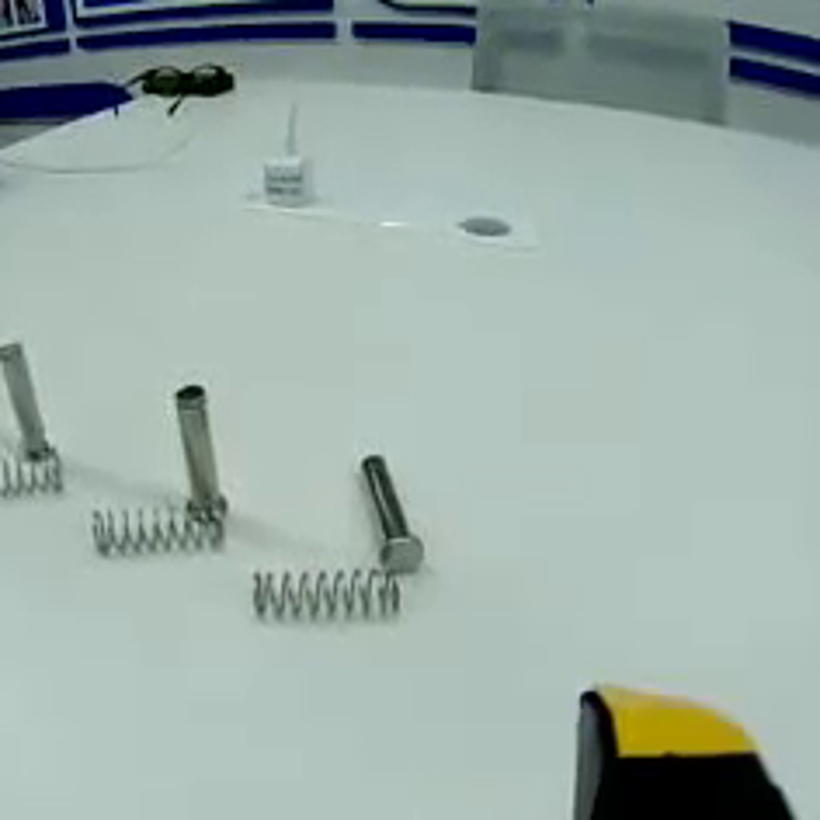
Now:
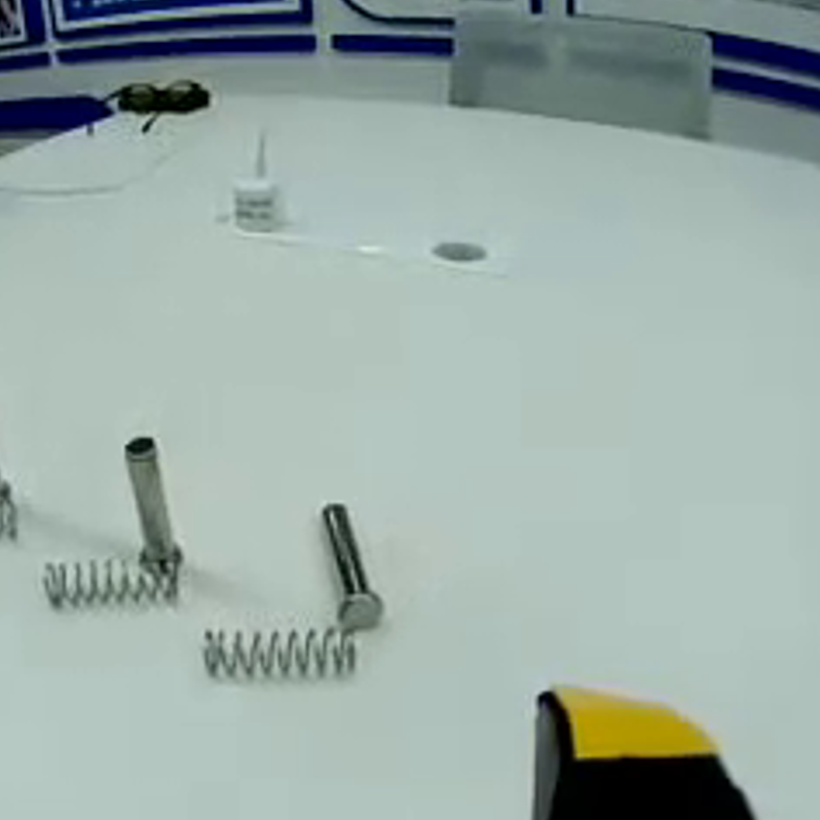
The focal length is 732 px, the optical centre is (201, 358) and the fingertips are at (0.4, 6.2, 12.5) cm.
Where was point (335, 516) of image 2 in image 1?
[374, 468]
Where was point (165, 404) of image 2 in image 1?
[204, 364]
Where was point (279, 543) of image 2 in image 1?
[321, 492]
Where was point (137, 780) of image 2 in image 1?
[186, 718]
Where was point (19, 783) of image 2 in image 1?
[66, 725]
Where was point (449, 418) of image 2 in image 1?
[480, 379]
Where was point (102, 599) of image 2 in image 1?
[149, 546]
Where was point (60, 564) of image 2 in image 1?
[108, 512]
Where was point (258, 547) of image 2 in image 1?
[300, 496]
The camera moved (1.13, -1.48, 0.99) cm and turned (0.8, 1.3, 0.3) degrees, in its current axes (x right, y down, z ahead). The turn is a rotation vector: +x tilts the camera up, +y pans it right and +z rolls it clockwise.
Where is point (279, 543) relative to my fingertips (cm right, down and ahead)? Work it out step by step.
Same point in image 1: (321, 492)
Lens distortion: small
Corrected for the turn = (321, 492) rotated by (-0.8, -1.3, -0.3) degrees = (305, 502)
Parallax in y = 502 − 543 = -41 px
Pixels from centre = 502 − 358 = 144 px
Depth = (focal length × move down − pixels from centre × move ahead) / parallax = (732 × (-1.48) − 144 × 0.99) / (-41) = (-1083.36 − 142.56) / (-41) = -1225.92 / (-41) = 29.9 cm
Right of the camera ≈ 3.3 cm
Down from the camera ≈ 7.7 cm
Offset = (right, down, depth) − fingertips = (3.3, 7.7, 29.9) − (0.4, 6.2, 12.5) = (2.9, 1.5, 17.4) cm
Between the fingers? no
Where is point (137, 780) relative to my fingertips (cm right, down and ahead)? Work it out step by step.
Same point in image 1: (186, 718)
Lens distortion: too large to triangulate
Estimated depth ≈ 20.0 cm
Right of the camera ≈ -2.0 cm
Down from the camera ≈ 13.1 cm
Offset = (right, down, depth) − fingertips = (-2.0, 13.1, 20.0) − (0.4, 6.2, 12.5) = (-2.4, 6.9, 7.5) cm
Between the fingers? no
